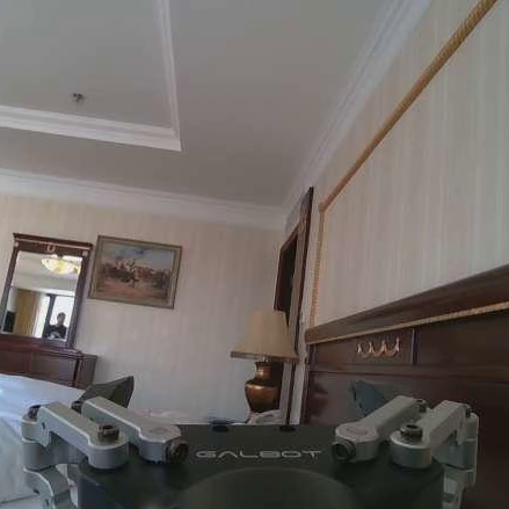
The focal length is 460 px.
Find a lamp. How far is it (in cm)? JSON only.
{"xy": [266, 342], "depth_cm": 283.1}
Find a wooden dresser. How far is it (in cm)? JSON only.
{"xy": [65, 365], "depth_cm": 368.0}
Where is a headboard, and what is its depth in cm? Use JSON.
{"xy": [497, 341], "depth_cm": 91.2}
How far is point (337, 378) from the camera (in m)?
1.925
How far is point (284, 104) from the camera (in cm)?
276.3
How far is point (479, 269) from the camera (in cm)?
107.9
